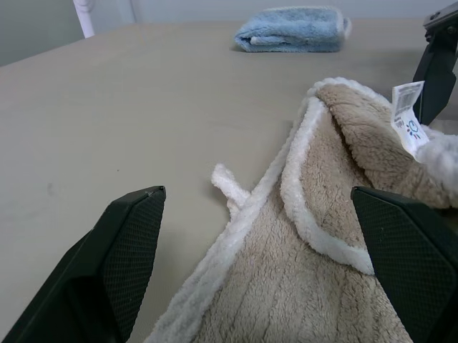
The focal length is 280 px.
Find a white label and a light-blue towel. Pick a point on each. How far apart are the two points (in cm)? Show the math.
White label: at (406, 125), depth ≈ 14.6 cm
Light-blue towel: at (303, 28), depth ≈ 40.4 cm
Offset in the image plane ≈ 18.5 cm
Depth offset = 40.4 - 14.6 = 25.8 cm
Total distance = √(offset in the image plane² + depth offset²) = √(18.5² + 25.8²) = 31.7 cm
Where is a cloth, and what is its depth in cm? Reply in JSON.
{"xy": [285, 275], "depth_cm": 12.5}
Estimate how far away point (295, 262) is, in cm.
12.9
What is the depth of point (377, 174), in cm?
15.6
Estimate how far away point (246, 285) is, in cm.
12.4
